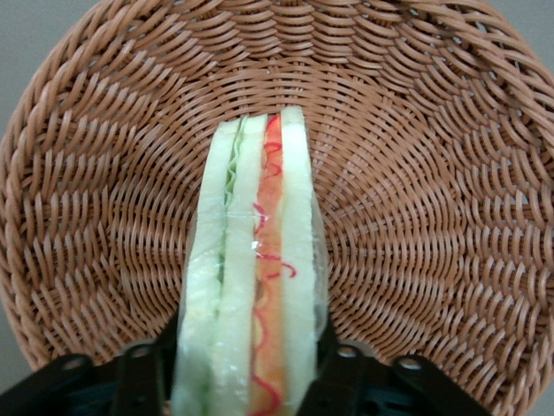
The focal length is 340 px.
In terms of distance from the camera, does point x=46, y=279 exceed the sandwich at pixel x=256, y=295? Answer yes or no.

Yes

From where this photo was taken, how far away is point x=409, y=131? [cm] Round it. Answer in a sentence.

Point x=409, y=131 appears at a camera distance of 19 cm.

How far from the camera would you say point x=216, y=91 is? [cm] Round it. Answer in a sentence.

The depth of point x=216, y=91 is 19 cm.

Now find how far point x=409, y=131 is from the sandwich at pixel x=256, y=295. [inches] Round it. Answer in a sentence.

The distance separating the sandwich at pixel x=256, y=295 and point x=409, y=131 is roughly 5 in.

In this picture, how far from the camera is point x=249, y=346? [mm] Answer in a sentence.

In camera coordinates, point x=249, y=346 has a depth of 115 mm.

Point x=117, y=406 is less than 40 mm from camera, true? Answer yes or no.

No

